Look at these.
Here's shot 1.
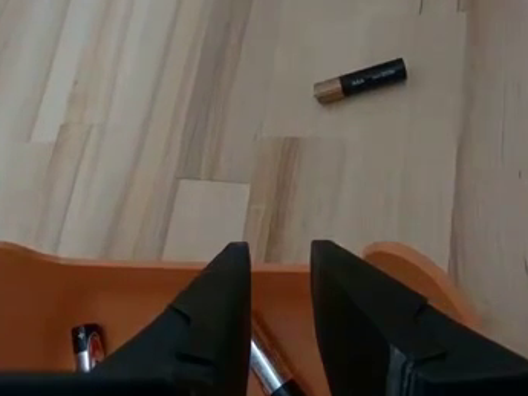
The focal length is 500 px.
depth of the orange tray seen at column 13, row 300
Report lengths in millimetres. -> 220
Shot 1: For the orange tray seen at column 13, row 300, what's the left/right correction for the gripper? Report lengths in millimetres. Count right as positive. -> -107
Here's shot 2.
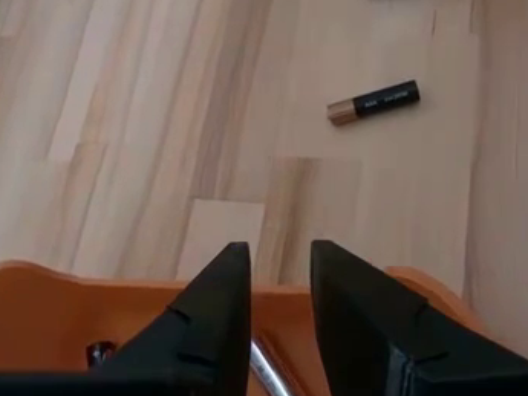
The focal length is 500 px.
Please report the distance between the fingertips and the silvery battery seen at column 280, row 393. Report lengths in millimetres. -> 113
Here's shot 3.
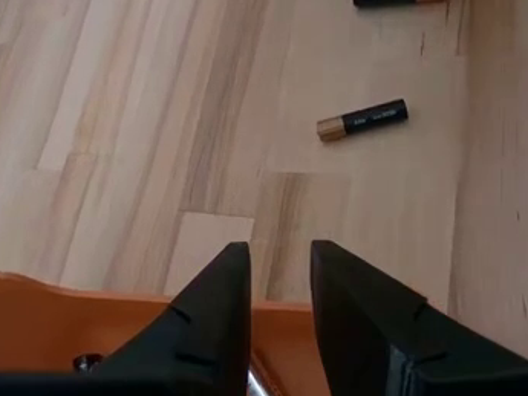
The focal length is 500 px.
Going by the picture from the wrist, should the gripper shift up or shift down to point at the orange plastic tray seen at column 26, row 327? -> down
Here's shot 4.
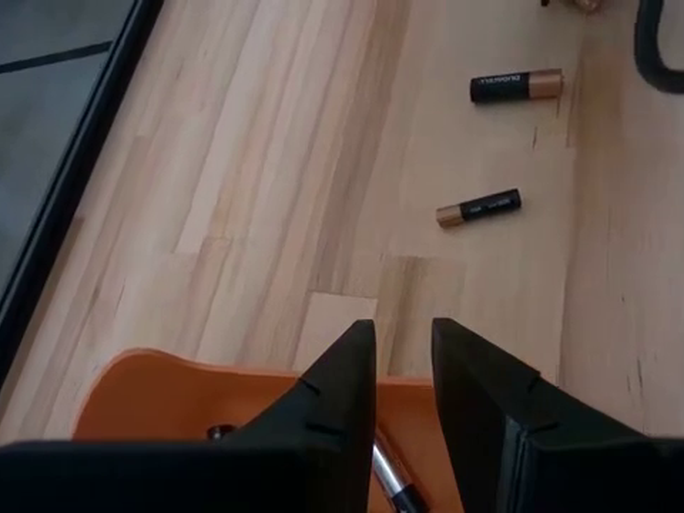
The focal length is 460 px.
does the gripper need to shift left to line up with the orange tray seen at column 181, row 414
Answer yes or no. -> yes
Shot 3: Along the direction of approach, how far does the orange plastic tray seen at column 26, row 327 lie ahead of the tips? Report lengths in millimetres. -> 90
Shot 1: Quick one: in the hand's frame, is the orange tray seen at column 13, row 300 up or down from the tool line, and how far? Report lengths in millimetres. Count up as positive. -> -71
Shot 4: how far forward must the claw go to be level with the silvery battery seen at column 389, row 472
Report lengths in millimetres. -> 61
